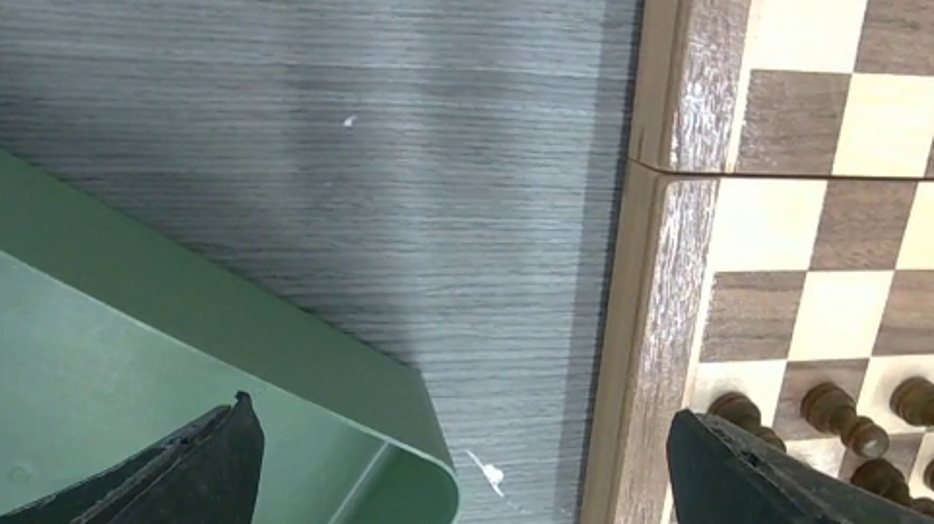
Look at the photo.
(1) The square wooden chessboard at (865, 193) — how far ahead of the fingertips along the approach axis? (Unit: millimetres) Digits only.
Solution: 90
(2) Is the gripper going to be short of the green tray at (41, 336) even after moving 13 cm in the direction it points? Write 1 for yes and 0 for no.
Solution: 0
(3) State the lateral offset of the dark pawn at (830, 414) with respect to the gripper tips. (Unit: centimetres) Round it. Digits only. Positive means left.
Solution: -11
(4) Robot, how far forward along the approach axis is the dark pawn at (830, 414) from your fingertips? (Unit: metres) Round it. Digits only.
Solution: 0.05
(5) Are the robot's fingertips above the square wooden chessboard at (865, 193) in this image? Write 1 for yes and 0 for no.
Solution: 0
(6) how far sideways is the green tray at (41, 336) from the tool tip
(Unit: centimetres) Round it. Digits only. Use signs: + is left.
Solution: 12
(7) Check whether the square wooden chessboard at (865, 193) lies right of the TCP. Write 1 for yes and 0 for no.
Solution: 1
